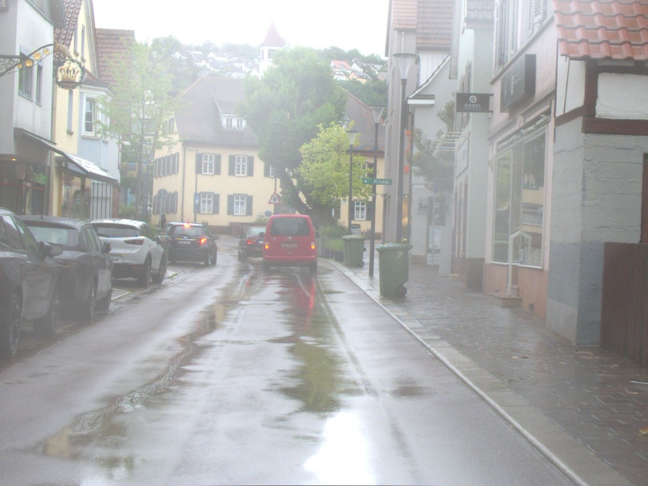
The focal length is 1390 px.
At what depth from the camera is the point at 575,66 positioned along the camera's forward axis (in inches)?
748

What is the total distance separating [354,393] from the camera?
12420 mm

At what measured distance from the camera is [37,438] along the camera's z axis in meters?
9.76

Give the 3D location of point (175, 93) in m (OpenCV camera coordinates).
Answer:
(-4.26, -4.26, 39.90)

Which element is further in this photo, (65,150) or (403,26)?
(403,26)

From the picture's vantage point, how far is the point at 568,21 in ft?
69.4

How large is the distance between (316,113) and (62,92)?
32.1 m

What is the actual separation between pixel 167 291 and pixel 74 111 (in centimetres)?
1893

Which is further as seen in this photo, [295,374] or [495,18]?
[495,18]

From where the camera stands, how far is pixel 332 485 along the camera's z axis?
813 cm

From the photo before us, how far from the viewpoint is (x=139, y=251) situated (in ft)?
103

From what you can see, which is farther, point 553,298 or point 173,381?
point 553,298

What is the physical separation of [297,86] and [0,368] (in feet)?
185

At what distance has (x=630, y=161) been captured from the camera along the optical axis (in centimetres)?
1722

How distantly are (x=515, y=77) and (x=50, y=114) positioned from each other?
1909cm

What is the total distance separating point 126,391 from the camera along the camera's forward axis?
40.2ft

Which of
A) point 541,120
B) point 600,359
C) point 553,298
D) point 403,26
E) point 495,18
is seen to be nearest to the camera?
point 600,359

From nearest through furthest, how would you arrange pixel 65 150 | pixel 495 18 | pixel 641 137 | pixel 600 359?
1. pixel 600 359
2. pixel 641 137
3. pixel 495 18
4. pixel 65 150

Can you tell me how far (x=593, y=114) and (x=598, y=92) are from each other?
1.01 feet

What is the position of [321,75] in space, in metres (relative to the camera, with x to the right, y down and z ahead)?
(-0.14, -8.56, 71.28)

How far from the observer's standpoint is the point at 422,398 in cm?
1213

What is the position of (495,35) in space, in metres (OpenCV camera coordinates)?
(4.13, -4.96, 33.44)

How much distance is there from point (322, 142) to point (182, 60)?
24068 mm
